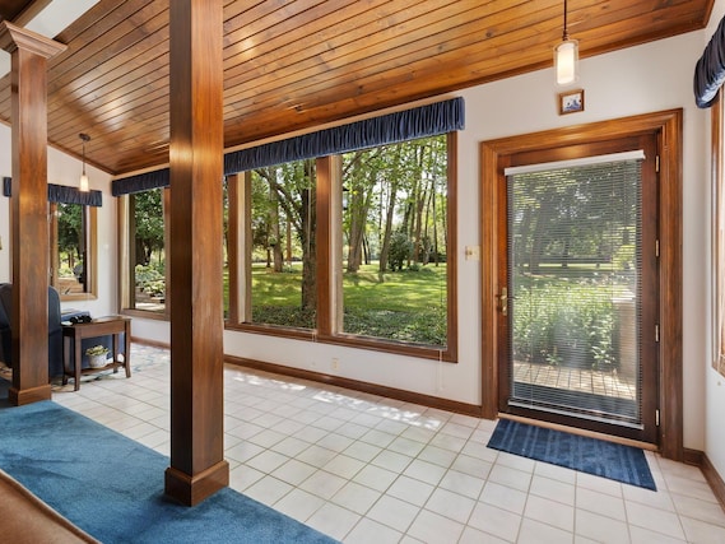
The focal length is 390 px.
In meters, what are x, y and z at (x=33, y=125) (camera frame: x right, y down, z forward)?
(-2.75, -1.22, 3.16)

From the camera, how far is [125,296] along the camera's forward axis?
612 centimetres

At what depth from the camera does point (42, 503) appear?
0.63m

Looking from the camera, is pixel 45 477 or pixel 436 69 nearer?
pixel 45 477

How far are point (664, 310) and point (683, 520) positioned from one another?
1197 mm

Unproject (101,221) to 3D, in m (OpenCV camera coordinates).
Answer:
(-4.09, -0.80, 5.97)

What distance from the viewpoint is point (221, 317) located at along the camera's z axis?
2127 millimetres

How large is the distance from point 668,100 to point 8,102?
21.4 ft

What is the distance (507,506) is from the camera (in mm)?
2041

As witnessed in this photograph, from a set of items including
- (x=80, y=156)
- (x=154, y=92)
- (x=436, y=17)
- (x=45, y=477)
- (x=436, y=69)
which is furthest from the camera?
(x=80, y=156)

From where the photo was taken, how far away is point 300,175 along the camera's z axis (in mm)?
4408

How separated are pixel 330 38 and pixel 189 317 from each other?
2246 millimetres

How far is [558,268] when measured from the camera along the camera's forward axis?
2958mm

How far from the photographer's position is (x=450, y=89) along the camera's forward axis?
323cm

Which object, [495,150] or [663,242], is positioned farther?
[495,150]

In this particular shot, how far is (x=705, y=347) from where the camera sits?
2.46 metres

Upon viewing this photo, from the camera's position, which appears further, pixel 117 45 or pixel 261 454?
pixel 117 45

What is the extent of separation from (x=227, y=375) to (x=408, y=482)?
8.70 ft

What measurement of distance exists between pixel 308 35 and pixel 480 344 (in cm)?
270

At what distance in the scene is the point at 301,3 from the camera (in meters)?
2.58

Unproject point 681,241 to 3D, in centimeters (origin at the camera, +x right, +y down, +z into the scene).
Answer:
(197, -19, 252)

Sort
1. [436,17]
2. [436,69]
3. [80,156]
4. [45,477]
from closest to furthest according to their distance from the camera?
[45,477] < [436,17] < [436,69] < [80,156]

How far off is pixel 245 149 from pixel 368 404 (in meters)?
3.14
